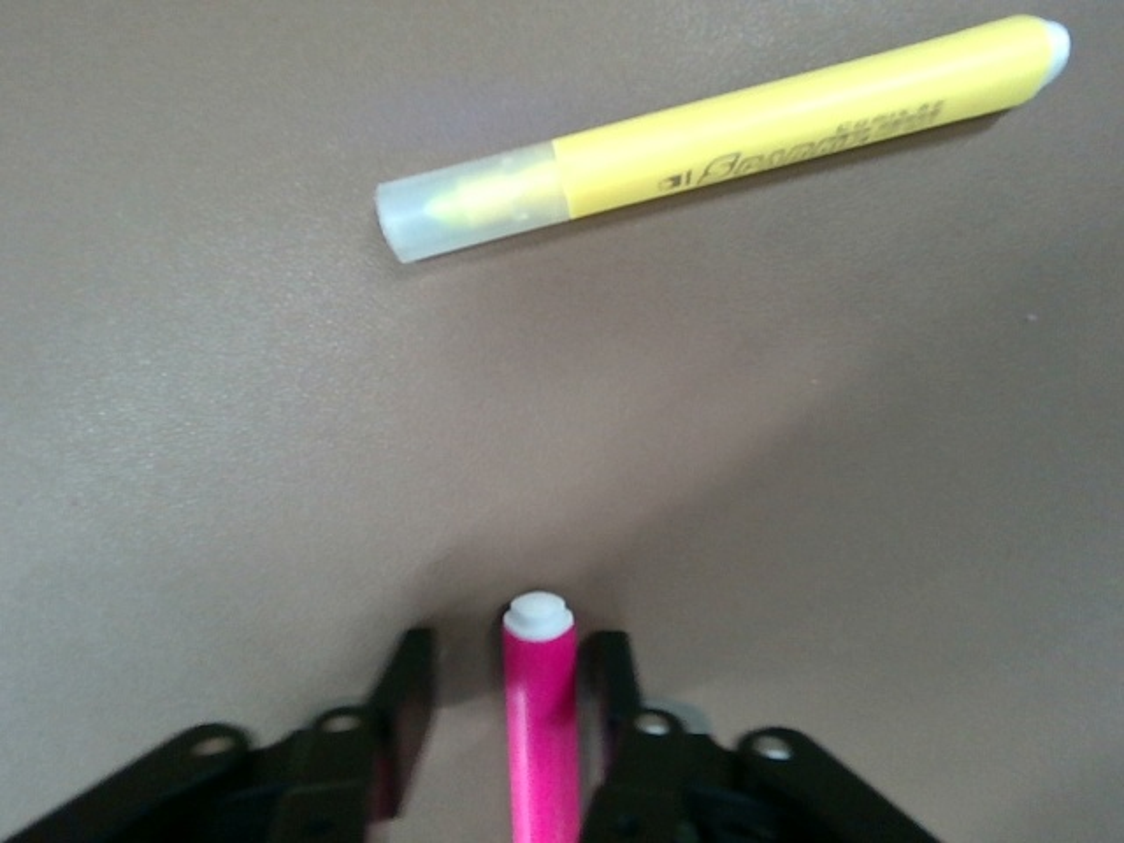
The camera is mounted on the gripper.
1. How wide is the yellow pen @ (986, 69), so I know how far to open the claw? A rough figure will do. Answer in a sentence.
I'd say 15 millimeters.
2. From where this photo was taken, how far away is the magenta-pink pen @ (540, 636)? A rough figure will do. Tell me briefly.
Estimated at 143 millimeters.
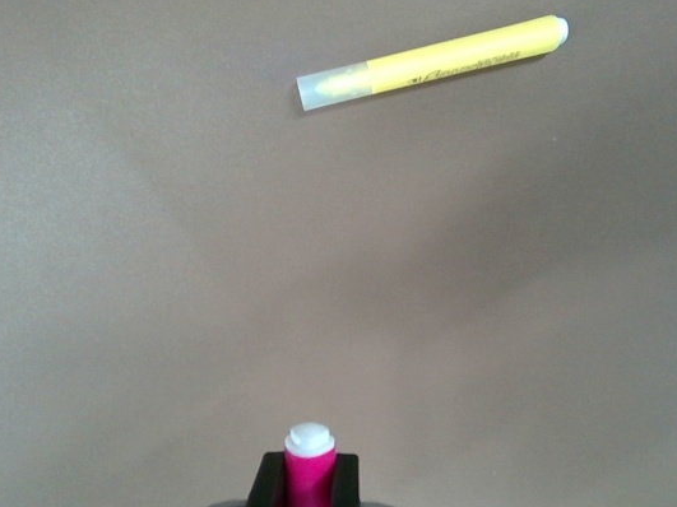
3. From where this photo was taken, how far away is the magenta-pink pen @ (310, 455)? A rough figure will do. Tell me briefly.
Estimated at 141 millimeters.
